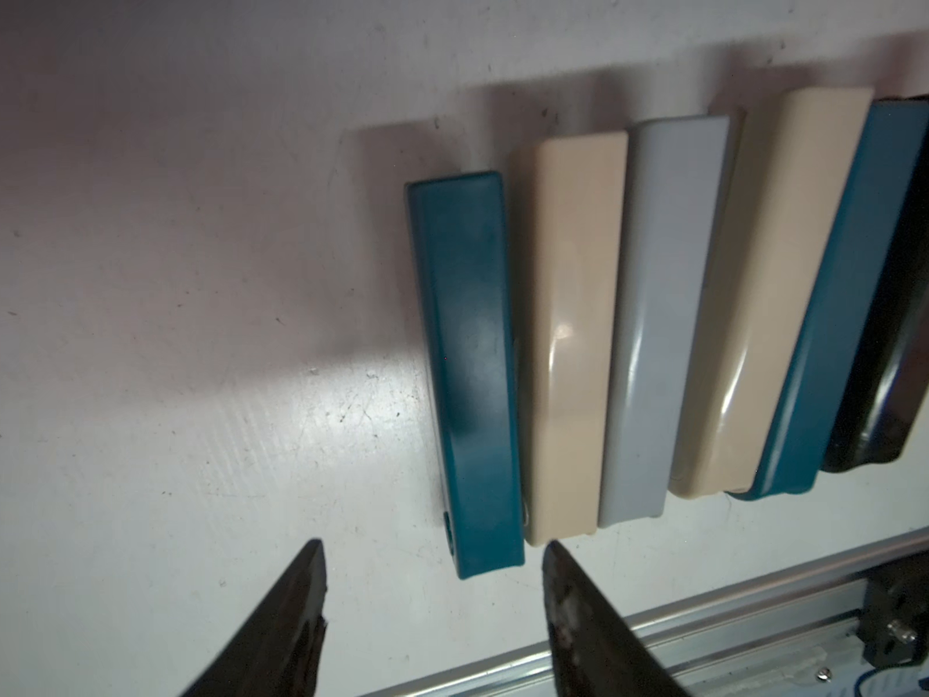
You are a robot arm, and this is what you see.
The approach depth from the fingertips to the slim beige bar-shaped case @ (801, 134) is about 3 inches.
